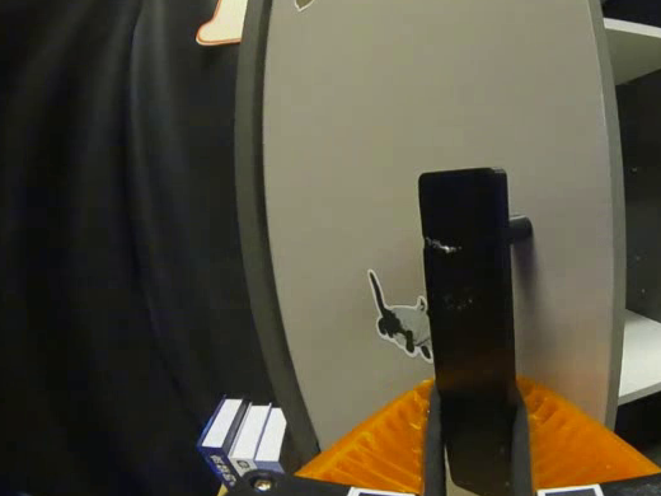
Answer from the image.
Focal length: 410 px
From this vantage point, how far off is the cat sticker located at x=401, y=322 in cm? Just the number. 18.6
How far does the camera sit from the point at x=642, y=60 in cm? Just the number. 34.8
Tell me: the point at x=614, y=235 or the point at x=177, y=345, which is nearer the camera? point at x=614, y=235
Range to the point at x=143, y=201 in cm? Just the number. 76.0
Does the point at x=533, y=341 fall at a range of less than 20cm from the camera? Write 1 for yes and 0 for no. 1
